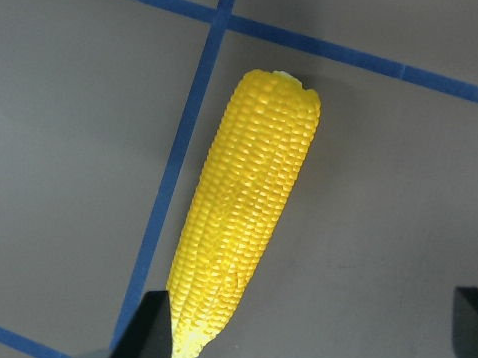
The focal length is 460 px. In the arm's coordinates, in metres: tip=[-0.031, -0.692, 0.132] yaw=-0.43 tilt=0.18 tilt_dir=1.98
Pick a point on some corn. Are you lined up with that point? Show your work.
Corn: pixel (259, 149)
Going straight down, the gripper lands at: (319, 230)
Error right in the picture ≈ -0.029 m
Error up in the picture ≈ 0.051 m
Picture right, in the arm's axes = (cos(yaw), sin(yaw)) = (cos(-0.43), sin(-0.43)) = (0.909, -0.417)
Picture up, in the arm's axes = (-sin(yaw), cos(yaw)) = (0.417, 0.909)
Move = error right * picture right + error up * picture up = -0.029 * (0.909, -0.417) + 0.051 * (0.417, 0.909) = (-0.005, 0.058) m
New position = tip + move = (-0.031, -0.692) + (-0.005, 0.058) = (-0.036, -0.634) m
Distance to move = sqrt((-0.005)^2 + 0.058^2) = 0.058 m
Lined up (within 0.02 m)? 0.058 >= 0.02, so no
